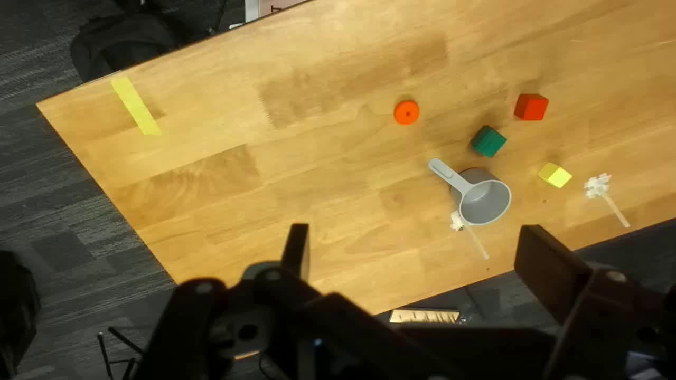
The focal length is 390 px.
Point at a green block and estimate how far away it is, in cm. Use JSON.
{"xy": [488, 141], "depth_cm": 58.9}
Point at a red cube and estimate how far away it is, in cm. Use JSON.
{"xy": [531, 106], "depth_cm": 57.6}
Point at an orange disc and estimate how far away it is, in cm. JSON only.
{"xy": [406, 112], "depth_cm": 57.6}
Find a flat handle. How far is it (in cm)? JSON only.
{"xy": [451, 175], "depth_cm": 58.5}
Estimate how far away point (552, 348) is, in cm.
8.2
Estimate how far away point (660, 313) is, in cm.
11.0
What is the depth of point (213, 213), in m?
0.64
